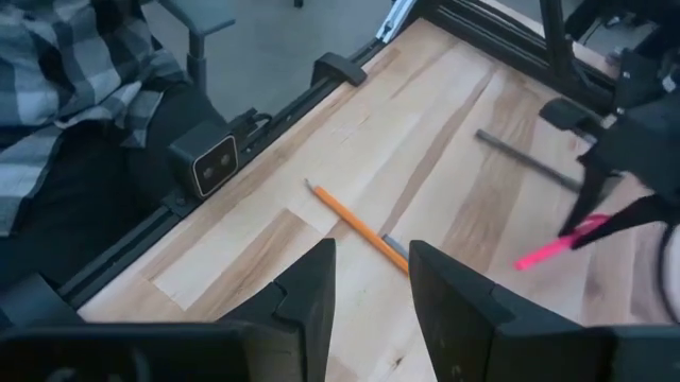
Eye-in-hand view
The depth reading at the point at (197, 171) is 254 mm.
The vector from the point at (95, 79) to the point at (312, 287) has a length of 456 mm.
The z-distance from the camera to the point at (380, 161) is 352 mm.
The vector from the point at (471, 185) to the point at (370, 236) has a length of 136 mm.
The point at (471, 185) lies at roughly 360 mm from the camera.
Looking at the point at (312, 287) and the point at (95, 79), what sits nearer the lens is the point at (312, 287).
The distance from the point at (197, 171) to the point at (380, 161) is 178 mm.
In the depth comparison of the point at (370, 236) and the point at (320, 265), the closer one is the point at (320, 265).
